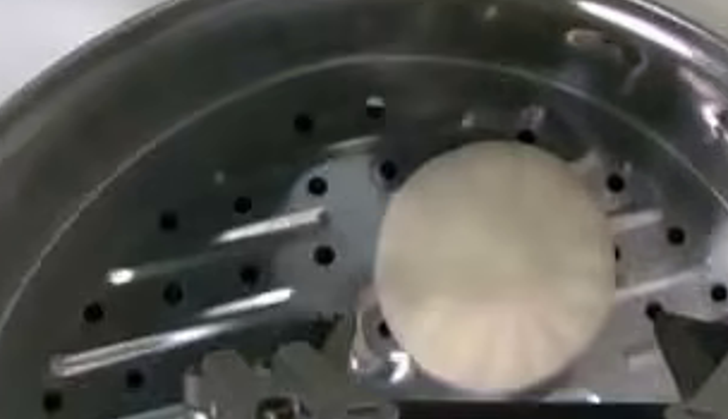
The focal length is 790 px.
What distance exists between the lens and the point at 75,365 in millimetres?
263

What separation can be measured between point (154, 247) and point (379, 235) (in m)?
0.075

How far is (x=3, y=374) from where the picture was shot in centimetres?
25.6

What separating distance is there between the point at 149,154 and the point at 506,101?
0.120 meters

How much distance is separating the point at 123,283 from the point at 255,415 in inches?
4.85

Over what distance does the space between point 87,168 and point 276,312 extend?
2.88 inches

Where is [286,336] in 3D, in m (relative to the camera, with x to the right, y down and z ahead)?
(-0.024, 0.040, 0.263)

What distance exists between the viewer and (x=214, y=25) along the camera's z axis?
204 millimetres

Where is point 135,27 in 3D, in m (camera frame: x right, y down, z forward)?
(-0.056, -0.045, 0.199)

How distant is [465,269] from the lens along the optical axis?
22.8 cm

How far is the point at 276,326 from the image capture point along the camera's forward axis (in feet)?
0.866

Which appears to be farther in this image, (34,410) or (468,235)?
(34,410)

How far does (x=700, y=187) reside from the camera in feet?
0.855

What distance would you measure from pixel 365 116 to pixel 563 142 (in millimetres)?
70

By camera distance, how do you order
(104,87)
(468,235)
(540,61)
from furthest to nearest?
(540,61) → (468,235) → (104,87)

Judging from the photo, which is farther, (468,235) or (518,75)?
(518,75)

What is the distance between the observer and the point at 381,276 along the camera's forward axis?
0.796ft

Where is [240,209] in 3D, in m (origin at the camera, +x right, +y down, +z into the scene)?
(-0.040, -0.001, 0.270)

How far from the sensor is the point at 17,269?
248 millimetres

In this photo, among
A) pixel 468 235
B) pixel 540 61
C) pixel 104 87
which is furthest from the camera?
pixel 540 61

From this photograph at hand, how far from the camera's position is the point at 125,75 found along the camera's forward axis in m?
0.207

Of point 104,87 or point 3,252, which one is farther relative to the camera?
point 3,252

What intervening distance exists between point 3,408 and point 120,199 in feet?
0.229
